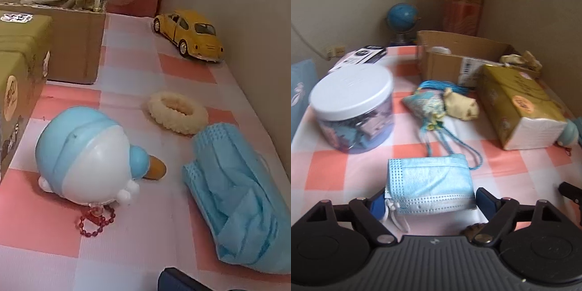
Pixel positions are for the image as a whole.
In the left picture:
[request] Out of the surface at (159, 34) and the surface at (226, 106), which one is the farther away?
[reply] The surface at (159, 34)
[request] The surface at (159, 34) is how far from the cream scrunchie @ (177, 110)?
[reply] 205 mm
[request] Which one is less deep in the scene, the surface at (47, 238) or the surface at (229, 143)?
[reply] The surface at (47, 238)
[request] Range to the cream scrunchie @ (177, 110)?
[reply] 286 mm
